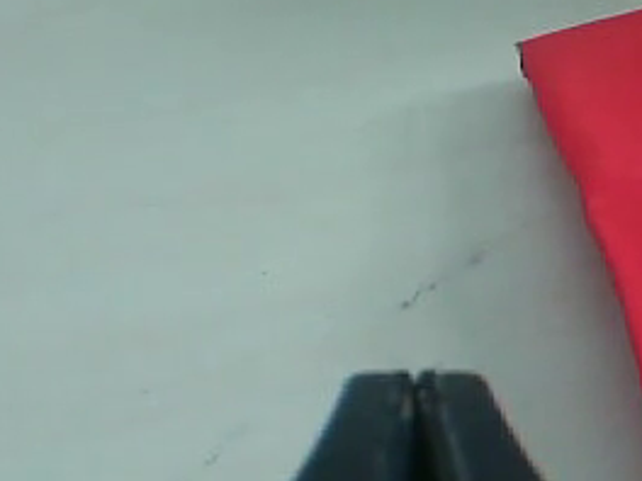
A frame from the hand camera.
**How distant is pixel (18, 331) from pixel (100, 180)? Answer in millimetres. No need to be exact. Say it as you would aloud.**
Eighty millimetres

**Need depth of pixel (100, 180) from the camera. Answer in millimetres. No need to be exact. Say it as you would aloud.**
Four hundred seventy-eight millimetres

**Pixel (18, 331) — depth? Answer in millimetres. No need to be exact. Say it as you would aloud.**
Four hundred twenty-two millimetres

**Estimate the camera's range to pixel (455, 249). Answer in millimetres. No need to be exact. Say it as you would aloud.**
Three hundred ninety-three millimetres

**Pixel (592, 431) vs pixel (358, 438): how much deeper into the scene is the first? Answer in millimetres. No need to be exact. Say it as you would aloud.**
Two hundred twenty-four millimetres

